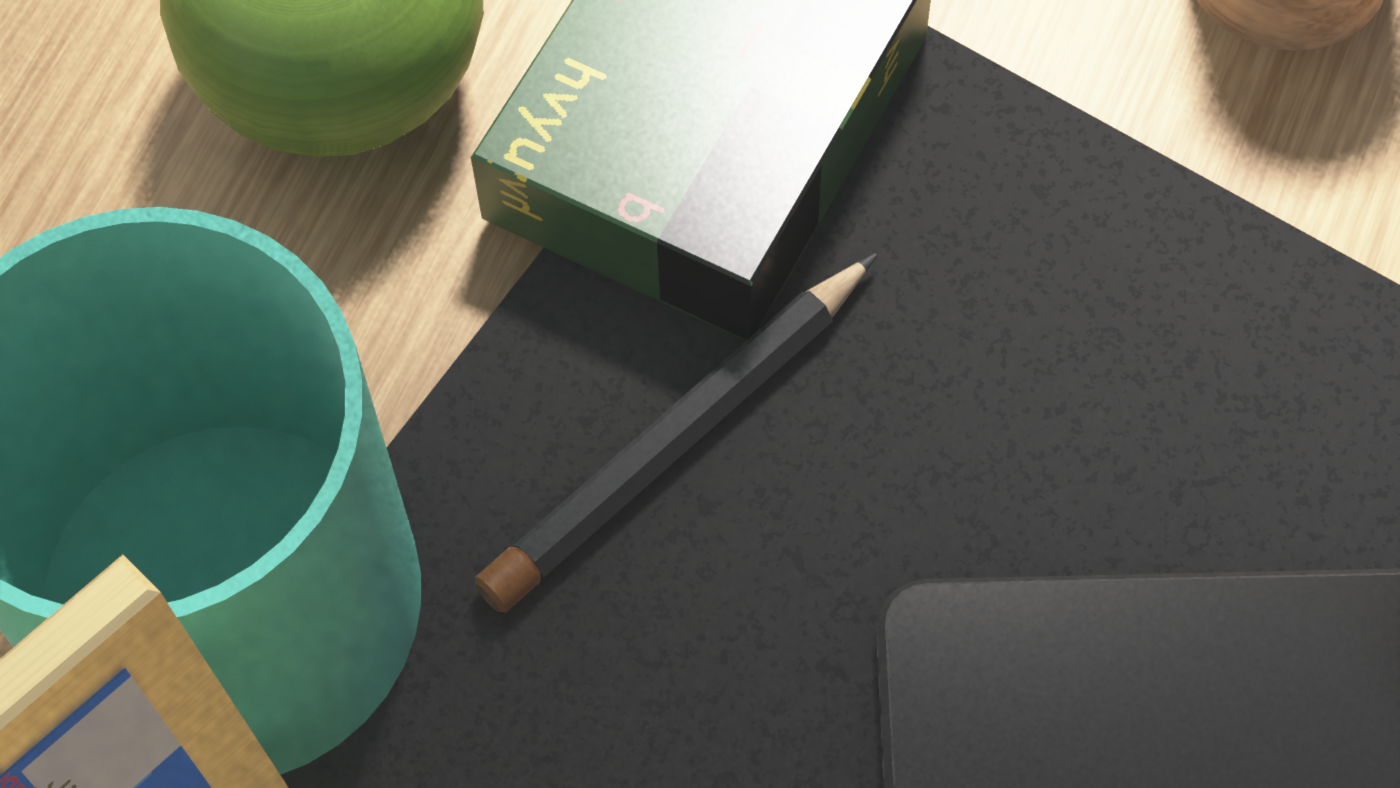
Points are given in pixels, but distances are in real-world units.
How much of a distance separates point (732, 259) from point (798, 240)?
0.027m

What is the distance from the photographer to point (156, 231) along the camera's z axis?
484 mm

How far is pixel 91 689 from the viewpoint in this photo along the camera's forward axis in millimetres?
331

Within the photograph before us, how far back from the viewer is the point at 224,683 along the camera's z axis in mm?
481

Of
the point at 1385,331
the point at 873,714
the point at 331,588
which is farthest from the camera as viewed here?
the point at 1385,331

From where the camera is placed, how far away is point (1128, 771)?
525mm

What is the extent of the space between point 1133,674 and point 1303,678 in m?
0.034

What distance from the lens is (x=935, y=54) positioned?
606 mm

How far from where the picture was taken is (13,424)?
1.677ft

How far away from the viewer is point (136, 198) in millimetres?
595

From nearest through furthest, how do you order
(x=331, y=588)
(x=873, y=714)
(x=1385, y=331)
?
1. (x=331, y=588)
2. (x=873, y=714)
3. (x=1385, y=331)

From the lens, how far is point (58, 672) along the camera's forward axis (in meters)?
0.324

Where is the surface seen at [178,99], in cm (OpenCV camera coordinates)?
(-12.1, -6.8, 60.6)

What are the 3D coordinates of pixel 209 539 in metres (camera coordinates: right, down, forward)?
(-0.104, 0.031, 0.553)

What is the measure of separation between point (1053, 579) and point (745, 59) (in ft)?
0.432

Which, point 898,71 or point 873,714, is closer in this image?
point 873,714

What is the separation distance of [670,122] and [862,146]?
0.169ft

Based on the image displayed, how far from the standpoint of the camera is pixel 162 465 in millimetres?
560

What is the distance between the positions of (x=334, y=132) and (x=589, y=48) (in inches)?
2.31

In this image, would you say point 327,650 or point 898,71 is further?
point 898,71

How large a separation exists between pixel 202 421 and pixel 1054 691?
18.9 cm

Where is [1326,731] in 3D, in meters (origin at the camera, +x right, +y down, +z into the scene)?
(0.126, 0.068, 0.528)
